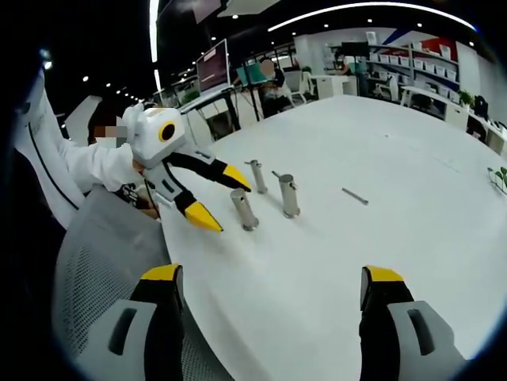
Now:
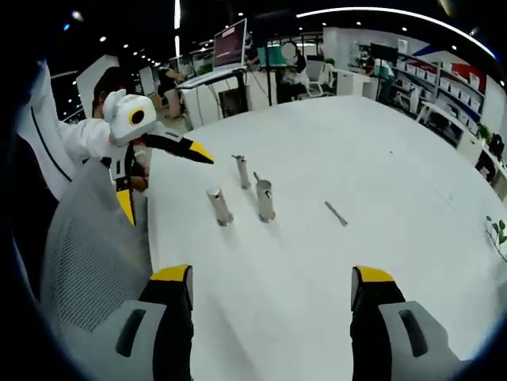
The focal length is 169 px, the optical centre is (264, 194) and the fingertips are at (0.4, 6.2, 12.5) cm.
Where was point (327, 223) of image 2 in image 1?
[349, 207]
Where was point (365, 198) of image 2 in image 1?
[376, 178]
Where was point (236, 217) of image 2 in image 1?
[261, 219]
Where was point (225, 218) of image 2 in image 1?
[250, 223]
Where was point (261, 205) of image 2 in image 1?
[285, 201]
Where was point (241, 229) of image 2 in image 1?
[269, 230]
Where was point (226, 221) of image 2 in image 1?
[252, 225]
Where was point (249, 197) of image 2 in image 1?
[269, 199]
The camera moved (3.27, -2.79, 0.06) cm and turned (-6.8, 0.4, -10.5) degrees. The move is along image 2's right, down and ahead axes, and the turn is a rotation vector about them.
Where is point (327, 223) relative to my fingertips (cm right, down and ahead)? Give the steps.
Match in image 1: (349, 207)
Lens distortion: too large to triangulate
Estimated depth ≈ 23.4 cm
Right of the camera ≈ 9.4 cm
Down from the camera ≈ 4.2 cm
From the fingertips = (right, down, depth) − fingertips = (9.4, 4.2, 23.4) − (0.4, 6.2, 12.5) = (9.0, -2.0, 10.9) cm
If I closed now, would that point be between the fingertips? no
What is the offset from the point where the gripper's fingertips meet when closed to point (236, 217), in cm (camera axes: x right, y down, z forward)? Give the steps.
Match in image 1: (261, 219)
Lens distortion: small
Corrected for the turn = (261, 219) rotated by (6.8, -0.4, 10.5) degrees = (257, 198)
Disparity in x = 257 − 236 = 21 px
Pixels from centre = 257 − 264 = -7 px
Depth = (focal length × move right − pixels from centre × move ahead) / disparity = (169 × 3.27 − (-7) × 0.06) / 21 = (552.63 − (-0.42)) / 21 = 553.05 / 21 = 26.3 cm
Right of the camera = (x − centre x) × depth / focal length = (236 − 264) × 26.3 / 169 = -4.4 cm
Down from the camera = (y − centre y) × depth / focal length = (217 − 194) × 26.3 / 169 = 3.6 cm
From the fingertips = (right, down, depth) − fingertips = (-4.4, 3.6, 26.3) − (0.4, 6.2, 12.5) = (-4.8, -2.6, 13.8) cm
If I closed now, would that point be between the fingertips? no
